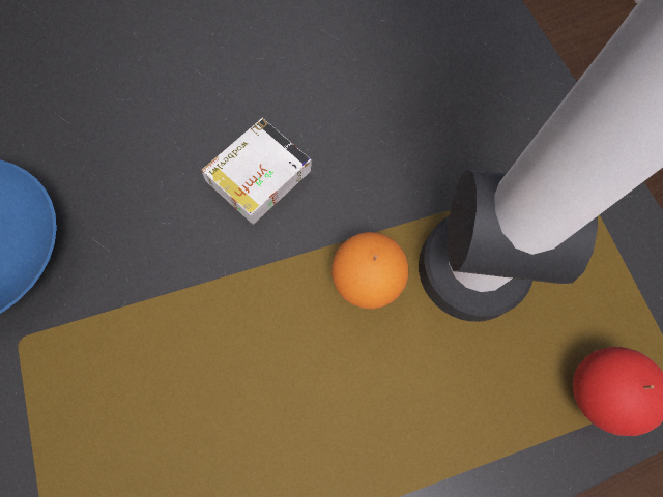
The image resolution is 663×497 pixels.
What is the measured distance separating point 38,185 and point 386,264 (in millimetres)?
350

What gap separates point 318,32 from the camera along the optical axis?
62.7 cm

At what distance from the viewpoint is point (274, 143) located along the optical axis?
0.543m

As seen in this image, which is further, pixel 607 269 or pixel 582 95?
pixel 607 269

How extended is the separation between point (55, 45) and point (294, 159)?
326mm

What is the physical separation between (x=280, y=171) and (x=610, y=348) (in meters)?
0.357

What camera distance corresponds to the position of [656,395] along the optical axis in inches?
17.02

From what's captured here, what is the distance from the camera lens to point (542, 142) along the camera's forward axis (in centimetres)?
30.4

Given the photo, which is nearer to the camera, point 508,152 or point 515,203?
point 515,203

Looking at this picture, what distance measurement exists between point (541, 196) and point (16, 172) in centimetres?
48.9

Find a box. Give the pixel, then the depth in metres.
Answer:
(257, 170), 0.532 metres

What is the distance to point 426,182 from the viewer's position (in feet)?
1.863

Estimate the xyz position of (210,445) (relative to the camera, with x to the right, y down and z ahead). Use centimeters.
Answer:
(-11.0, 17.9, 46.8)

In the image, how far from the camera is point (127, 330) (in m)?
0.498

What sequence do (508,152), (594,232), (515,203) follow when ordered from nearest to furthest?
(515,203) → (594,232) → (508,152)

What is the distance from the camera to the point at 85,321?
49.9 centimetres

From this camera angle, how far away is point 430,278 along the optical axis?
19.52 inches

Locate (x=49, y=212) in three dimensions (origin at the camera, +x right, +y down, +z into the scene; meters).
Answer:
(-0.277, -0.035, 0.507)
